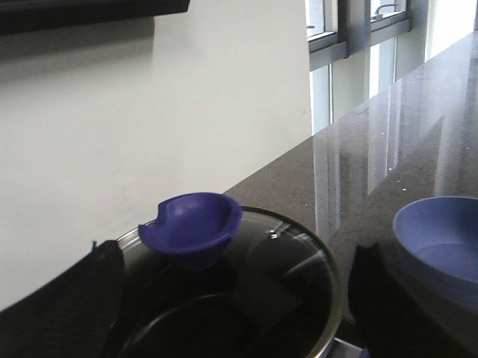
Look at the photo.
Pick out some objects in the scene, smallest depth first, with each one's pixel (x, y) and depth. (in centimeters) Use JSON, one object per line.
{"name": "blue bowl", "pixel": [193, 230], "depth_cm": 22.1}
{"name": "blue bowl", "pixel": [437, 237], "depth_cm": 43.5}

